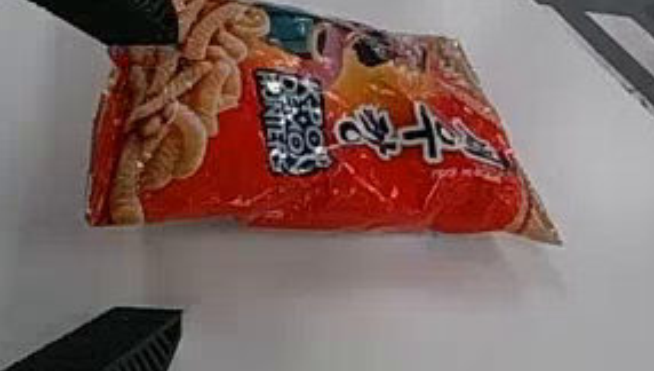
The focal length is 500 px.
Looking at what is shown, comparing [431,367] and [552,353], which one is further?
[552,353]

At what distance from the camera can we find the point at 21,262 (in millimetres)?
190

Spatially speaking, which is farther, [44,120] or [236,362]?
[44,120]

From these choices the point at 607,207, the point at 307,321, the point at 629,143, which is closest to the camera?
the point at 307,321

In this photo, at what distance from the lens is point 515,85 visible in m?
0.401

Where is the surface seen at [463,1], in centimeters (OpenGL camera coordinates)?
(13.6, 18.4, -48.3)

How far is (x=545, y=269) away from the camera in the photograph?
27.1cm

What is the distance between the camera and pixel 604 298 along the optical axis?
27.0 centimetres

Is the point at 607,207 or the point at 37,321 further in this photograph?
the point at 607,207

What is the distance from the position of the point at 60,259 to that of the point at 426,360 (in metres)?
0.152

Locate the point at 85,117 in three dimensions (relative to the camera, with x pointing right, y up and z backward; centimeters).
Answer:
(-11.3, 3.2, -24.2)

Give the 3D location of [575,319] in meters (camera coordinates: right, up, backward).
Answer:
(0.131, -0.071, -0.253)

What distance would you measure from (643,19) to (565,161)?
149.72 inches

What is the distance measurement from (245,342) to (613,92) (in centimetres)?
42.9

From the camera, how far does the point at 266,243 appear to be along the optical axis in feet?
0.746

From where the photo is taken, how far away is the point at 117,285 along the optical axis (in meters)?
0.196

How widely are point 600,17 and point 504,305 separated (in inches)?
134.89

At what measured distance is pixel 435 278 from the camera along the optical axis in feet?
0.800

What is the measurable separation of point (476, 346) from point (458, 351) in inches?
0.41

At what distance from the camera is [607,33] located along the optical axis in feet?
9.396

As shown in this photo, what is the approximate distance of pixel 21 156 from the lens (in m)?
0.217

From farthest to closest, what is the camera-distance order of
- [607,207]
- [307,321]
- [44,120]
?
[607,207]
[44,120]
[307,321]

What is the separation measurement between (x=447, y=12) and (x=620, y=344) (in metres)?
0.319
